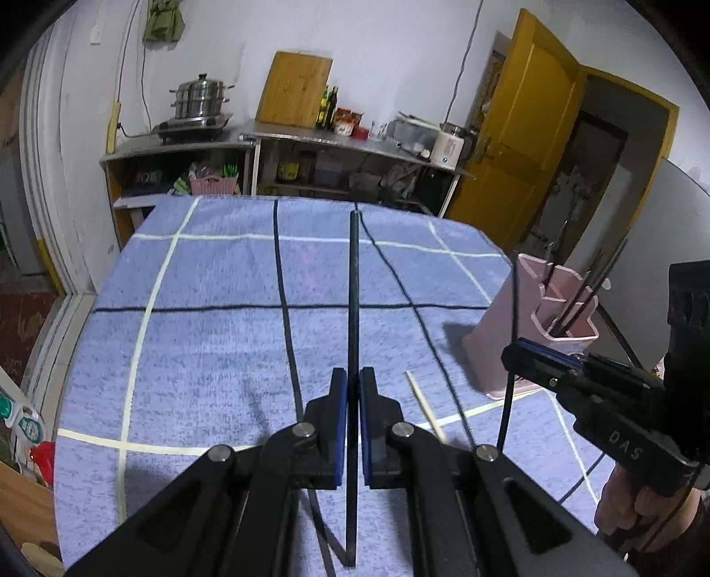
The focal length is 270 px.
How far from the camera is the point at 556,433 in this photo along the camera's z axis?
25.0 centimetres

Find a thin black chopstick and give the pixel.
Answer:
[353, 284]

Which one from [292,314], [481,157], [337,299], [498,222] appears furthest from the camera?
[498,222]

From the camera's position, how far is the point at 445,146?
1.123 metres

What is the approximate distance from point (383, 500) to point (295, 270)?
0.945 feet

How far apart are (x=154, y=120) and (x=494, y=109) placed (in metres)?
1.860

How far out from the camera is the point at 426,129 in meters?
1.216

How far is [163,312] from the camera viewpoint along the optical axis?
251 mm

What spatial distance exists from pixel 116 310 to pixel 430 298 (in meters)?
0.414

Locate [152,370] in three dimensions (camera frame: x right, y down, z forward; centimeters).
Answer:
(-18.7, 6.1, 20.2)

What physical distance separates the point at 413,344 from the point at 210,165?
1.154 meters

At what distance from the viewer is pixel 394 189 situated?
5.039ft

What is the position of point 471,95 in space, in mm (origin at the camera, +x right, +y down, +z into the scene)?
(796, -1382, 1269)

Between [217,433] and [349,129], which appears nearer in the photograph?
[217,433]

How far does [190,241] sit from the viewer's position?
0.349m

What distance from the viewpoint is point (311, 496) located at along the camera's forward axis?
0.171 meters

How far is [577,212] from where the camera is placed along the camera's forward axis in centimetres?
277.0

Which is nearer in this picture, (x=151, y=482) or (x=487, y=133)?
(x=151, y=482)
